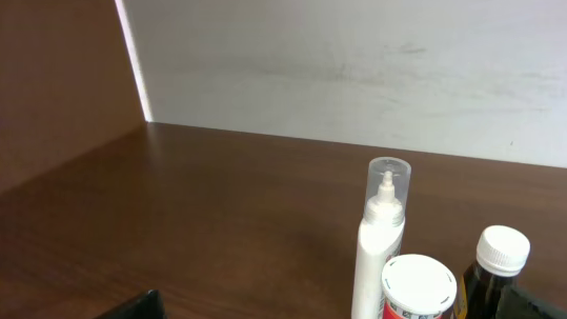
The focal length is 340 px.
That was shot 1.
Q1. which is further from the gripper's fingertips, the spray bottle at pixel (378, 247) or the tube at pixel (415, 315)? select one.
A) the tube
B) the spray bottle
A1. B)

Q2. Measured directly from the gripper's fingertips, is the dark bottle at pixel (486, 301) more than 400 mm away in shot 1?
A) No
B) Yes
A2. A)

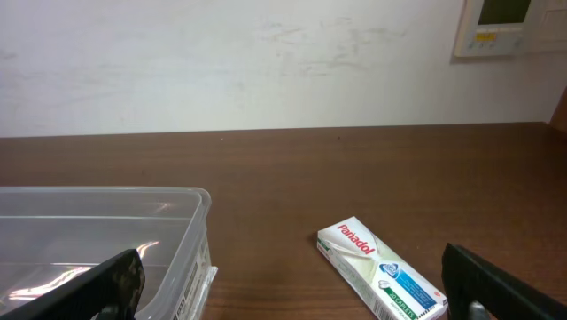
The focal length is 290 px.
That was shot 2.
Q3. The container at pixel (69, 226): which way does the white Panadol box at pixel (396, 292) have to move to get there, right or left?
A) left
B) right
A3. A)

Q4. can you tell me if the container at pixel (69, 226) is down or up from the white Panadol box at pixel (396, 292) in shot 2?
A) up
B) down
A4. A)

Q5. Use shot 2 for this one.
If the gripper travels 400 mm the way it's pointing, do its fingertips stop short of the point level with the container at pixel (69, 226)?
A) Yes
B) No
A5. B)

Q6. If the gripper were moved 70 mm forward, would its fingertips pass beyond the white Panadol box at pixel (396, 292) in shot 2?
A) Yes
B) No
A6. B)

